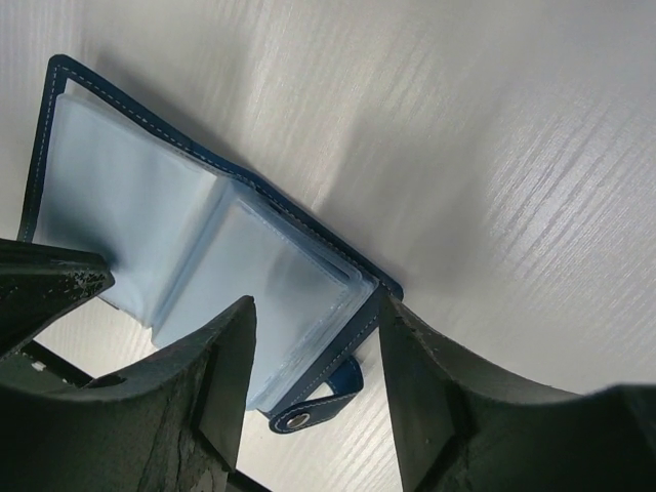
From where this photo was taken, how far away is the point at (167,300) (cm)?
18.6 cm
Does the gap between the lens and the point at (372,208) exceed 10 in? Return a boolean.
false
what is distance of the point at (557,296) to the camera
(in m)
0.141 m
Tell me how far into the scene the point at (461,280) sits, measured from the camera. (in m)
0.149 m
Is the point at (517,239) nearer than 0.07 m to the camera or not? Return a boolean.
false
